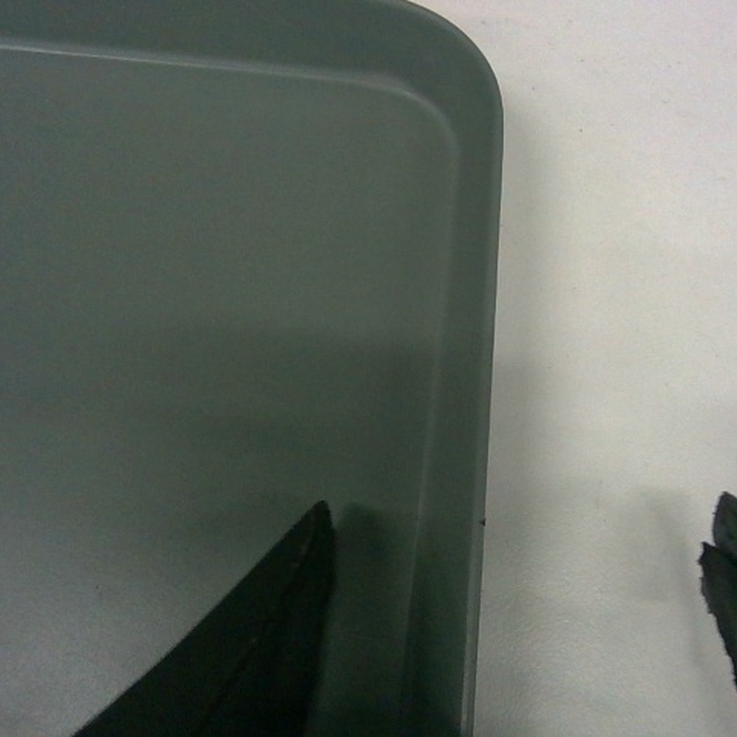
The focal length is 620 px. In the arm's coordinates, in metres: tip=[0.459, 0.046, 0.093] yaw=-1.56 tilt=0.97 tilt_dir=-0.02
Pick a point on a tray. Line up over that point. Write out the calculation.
Tray: at (188, 277)
Going straight down, the gripper lands at: (507, 531)
Error right in the image: about -0.064 m
Error up in the image: about 0.048 m
Image right, in the arm's axes = (cos(yaw), sin(yaw)) = (cos(-1.56), sin(-1.56)) = (0.011, -1.000)
Image up, in the arm's axes = (-sin(yaw), cos(yaw)) = (1.000, 0.011)
Move = error right * image right + error up * image up = -0.064 * (0.011, -1.000) + 0.048 * (1.000, 0.011) = (0.047, 0.065) m
Goal = tip + move = (0.459, 0.046) + (0.047, 0.065) = (0.506, 0.111) m
Distance to move = sqrt(0.047^2 + 0.065^2) = 0.080 m
Already lined up (within 0.02 m)? 0.080 >= 0.02, so no
